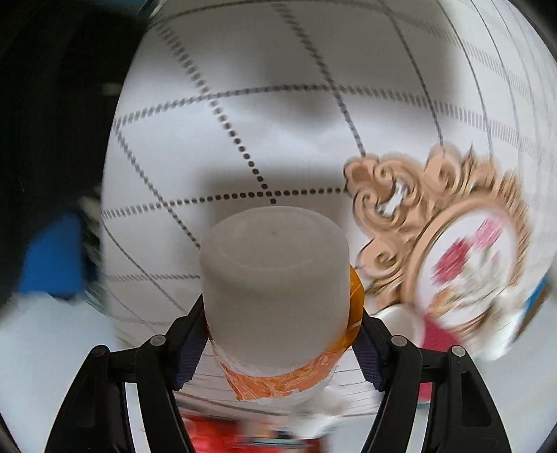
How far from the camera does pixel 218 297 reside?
85 millimetres

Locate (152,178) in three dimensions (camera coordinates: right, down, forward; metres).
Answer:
(-0.081, -0.032, 0.125)

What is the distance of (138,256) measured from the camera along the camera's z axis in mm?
153

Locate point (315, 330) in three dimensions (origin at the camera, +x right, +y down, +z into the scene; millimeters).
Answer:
(15, 42, 82)

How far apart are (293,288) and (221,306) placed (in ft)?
0.102

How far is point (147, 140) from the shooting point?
113 mm

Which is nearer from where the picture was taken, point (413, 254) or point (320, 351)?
point (320, 351)

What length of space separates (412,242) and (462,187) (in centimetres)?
6.4

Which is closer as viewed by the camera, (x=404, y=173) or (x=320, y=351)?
(x=320, y=351)

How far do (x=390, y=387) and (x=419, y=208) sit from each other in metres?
0.127

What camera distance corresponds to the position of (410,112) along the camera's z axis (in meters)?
0.104

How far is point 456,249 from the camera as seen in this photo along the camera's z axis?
15.6 cm

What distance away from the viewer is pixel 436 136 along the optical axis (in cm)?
11.0

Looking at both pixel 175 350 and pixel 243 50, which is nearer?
pixel 175 350

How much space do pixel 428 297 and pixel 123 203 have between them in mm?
291

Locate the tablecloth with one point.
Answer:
(243,146)

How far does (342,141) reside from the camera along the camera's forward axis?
0.385 feet

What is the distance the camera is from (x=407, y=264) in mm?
161
